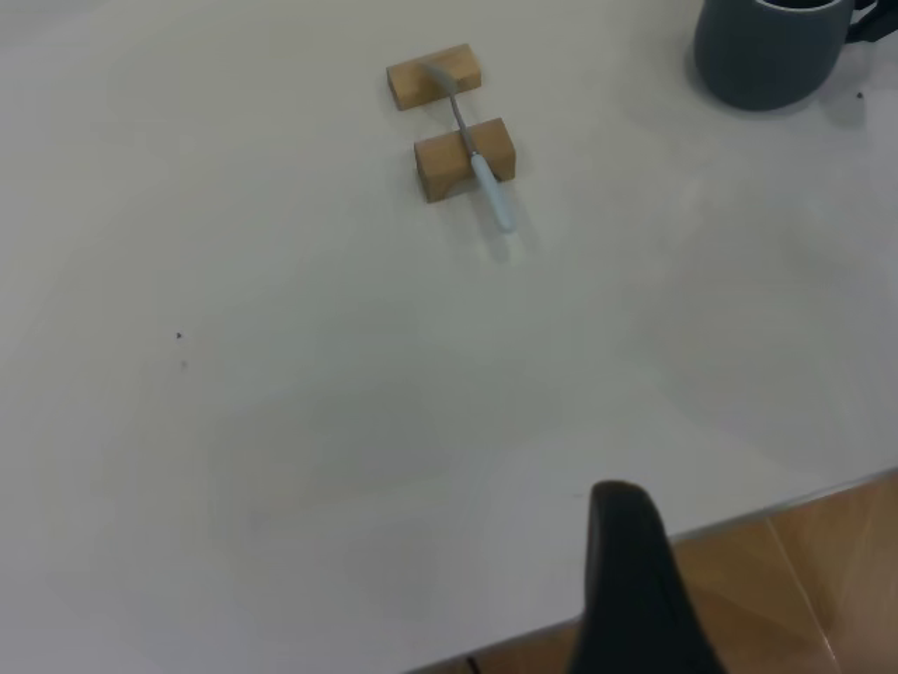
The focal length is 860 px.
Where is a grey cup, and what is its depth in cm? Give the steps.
Position in the image: (765, 52)
Opposite edges: (695, 55), (836, 55)
Size in pixels = 836 − 695 = 141 px
Actual size ≈ 8.5 cm
Depth = focal length × actual size ÷ size in pixels = 860 × 8.5 ÷ 141 = 51.8 cm
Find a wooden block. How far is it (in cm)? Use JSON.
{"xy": [413, 87], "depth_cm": 57.3}
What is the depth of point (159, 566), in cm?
46.2
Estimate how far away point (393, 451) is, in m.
0.481
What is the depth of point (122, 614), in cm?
45.3
